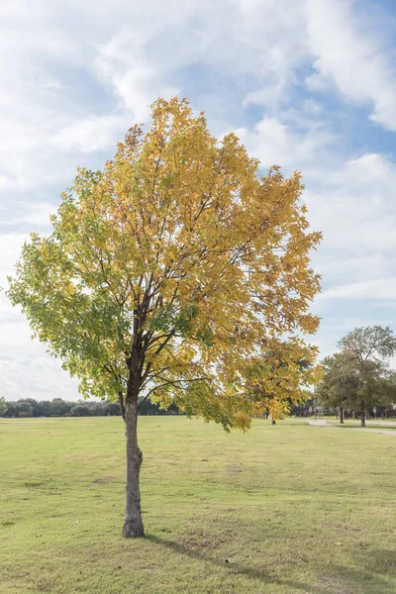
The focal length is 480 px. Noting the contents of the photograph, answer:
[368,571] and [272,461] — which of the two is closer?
[368,571]

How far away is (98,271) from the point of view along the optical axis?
1128 cm

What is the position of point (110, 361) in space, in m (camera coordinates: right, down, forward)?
(-2.21, 1.64, 12.11)

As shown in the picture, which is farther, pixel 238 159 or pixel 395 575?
pixel 238 159

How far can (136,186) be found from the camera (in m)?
11.5

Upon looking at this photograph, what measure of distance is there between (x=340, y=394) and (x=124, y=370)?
190 ft

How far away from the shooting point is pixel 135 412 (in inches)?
492

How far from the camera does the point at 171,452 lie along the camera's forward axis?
99.8 feet

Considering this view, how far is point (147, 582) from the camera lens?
9.05m

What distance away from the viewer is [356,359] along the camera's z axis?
67062 mm

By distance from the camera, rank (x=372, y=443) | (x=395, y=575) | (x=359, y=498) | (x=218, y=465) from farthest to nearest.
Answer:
(x=372, y=443) > (x=218, y=465) > (x=359, y=498) > (x=395, y=575)

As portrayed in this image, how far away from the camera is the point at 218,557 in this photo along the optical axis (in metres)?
10.5

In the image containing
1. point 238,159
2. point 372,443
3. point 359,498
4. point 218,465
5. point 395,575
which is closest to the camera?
point 395,575

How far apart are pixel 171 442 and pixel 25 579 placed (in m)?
28.7

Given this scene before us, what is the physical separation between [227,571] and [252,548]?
1.63 meters

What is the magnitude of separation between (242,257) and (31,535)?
901 centimetres

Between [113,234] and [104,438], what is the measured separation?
1329 inches

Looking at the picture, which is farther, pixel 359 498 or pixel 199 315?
pixel 359 498

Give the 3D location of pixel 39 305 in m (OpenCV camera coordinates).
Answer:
(-3.72, 0.20, 11.24)

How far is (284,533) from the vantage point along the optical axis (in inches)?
484

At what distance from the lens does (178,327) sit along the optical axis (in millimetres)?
10516

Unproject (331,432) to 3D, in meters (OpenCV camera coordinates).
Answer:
(13.81, 14.02, 49.81)

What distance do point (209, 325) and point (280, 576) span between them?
5286mm
